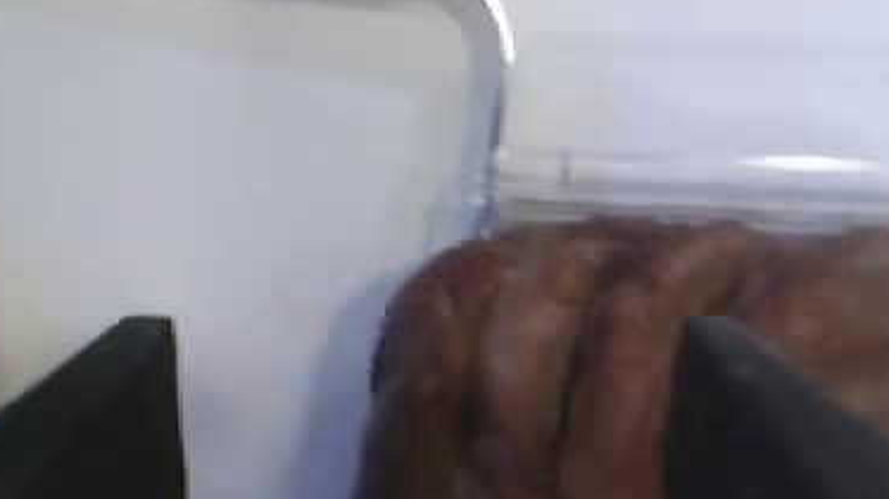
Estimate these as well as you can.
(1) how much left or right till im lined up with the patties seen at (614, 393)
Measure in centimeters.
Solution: Looks like 3.8 cm to the right.
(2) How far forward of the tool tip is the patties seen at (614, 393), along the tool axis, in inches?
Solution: 3.7 in ahead.
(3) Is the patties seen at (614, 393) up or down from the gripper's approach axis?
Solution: The gripper should go down.
